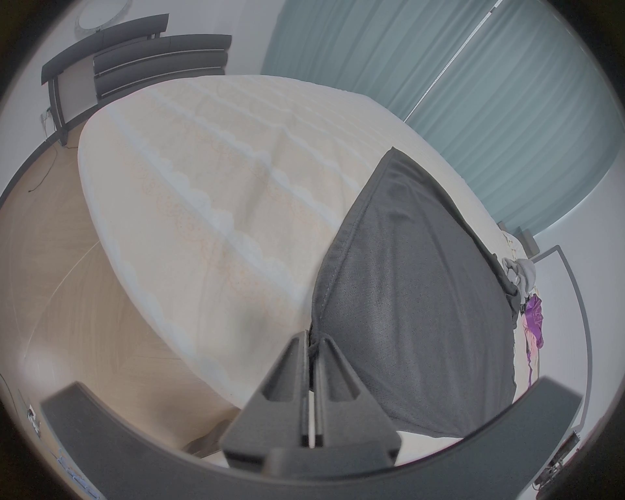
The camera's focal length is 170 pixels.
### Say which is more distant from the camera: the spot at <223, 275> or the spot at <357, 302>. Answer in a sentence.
The spot at <357, 302> is further.

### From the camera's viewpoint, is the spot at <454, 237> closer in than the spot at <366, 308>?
No.

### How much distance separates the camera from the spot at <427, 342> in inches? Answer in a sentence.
The depth is 5.3 inches.

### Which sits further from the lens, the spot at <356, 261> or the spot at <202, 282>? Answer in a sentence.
The spot at <356, 261> is more distant.

